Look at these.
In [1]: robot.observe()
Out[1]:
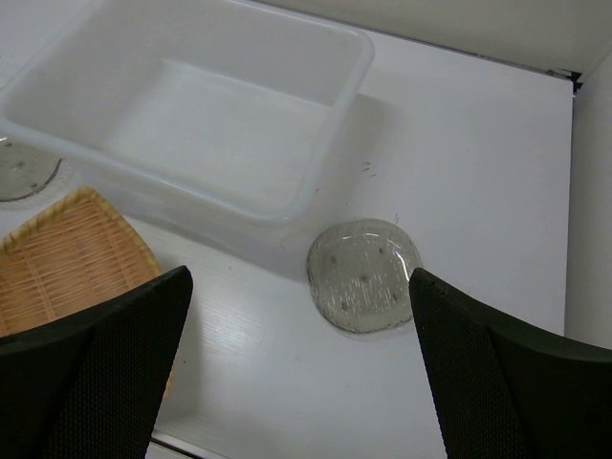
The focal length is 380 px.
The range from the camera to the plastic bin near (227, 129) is 57.2 cm.
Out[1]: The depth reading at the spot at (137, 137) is 56.2 cm.
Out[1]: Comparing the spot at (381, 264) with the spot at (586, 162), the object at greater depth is the spot at (586, 162).
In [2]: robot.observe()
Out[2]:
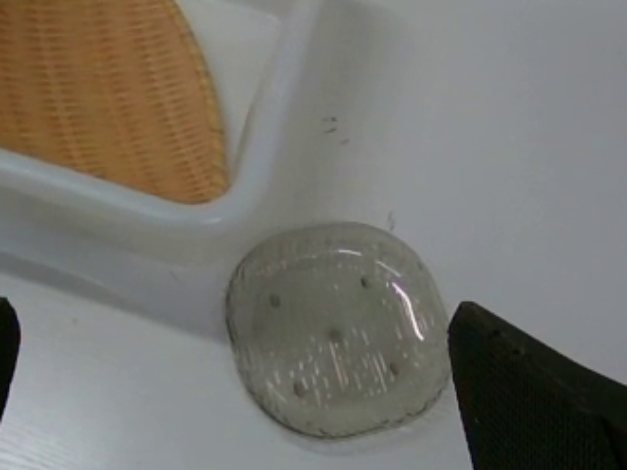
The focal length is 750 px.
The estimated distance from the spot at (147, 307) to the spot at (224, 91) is 18.7 cm.
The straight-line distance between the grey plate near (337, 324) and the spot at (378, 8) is 29.9 cm.
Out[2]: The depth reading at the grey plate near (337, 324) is 50.2 cm.
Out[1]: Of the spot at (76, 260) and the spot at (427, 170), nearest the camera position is the spot at (76, 260).
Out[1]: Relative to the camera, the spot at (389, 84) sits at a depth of 62.8 cm.
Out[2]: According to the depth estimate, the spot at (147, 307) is 48.9 cm from the camera.
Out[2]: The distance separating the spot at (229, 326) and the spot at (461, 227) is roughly 18.7 cm.
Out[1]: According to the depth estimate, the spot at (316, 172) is 40.1 cm from the camera.
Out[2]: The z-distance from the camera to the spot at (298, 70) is 45.0 cm.
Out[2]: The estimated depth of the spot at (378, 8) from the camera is 64.9 cm.
